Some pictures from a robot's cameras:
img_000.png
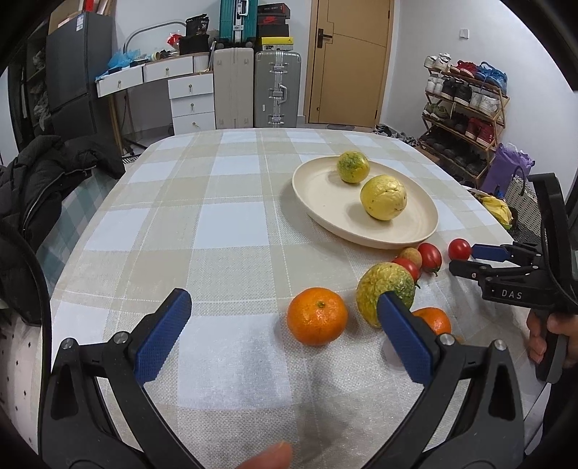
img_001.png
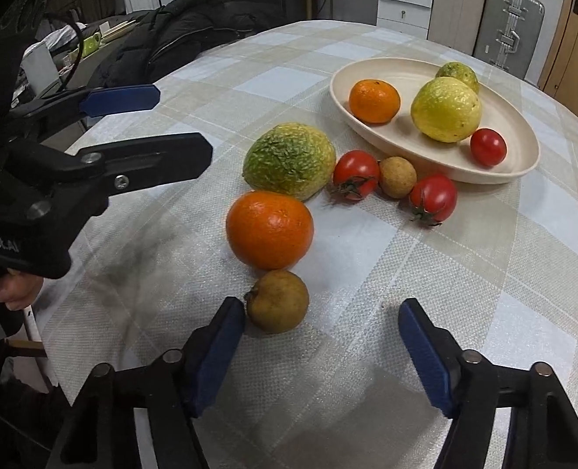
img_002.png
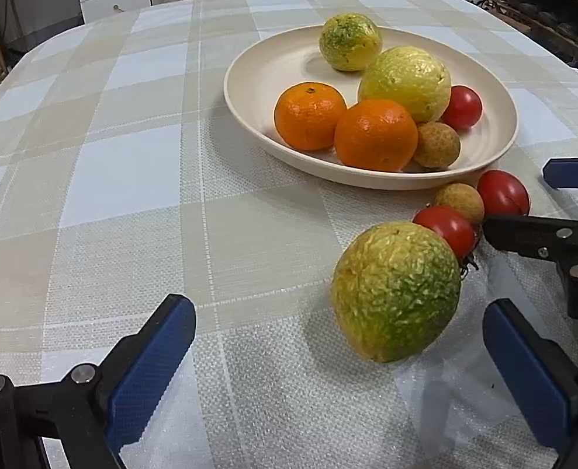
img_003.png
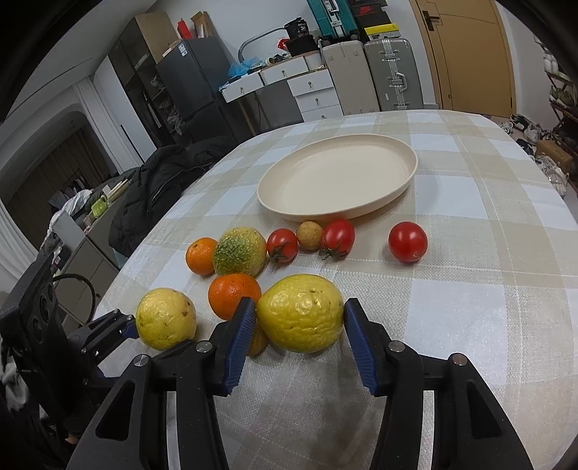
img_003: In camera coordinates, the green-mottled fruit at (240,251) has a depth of 177 mm.
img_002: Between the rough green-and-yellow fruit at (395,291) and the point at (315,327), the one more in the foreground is the rough green-and-yellow fruit at (395,291).
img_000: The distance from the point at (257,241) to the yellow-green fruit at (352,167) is 200 mm.
